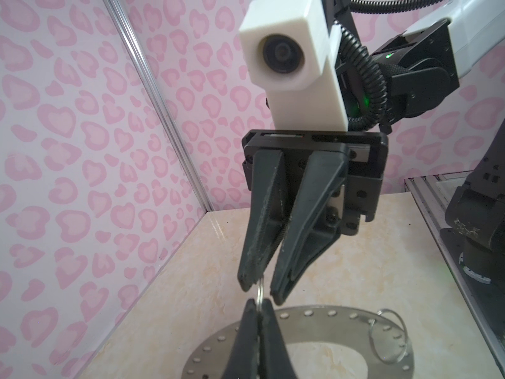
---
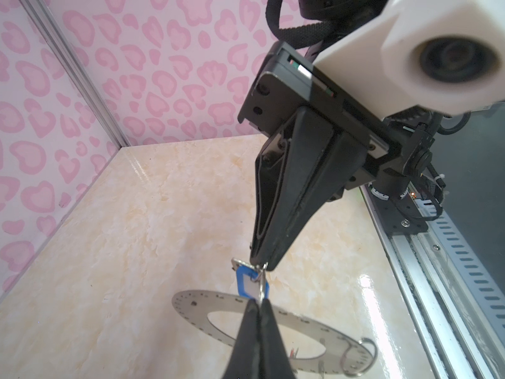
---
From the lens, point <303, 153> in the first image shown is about 135 mm away.
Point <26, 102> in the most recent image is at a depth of 500 mm.
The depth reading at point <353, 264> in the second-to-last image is 452 mm.
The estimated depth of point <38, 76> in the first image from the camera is 486 mm.
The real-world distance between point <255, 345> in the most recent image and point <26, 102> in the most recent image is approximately 718 mm.
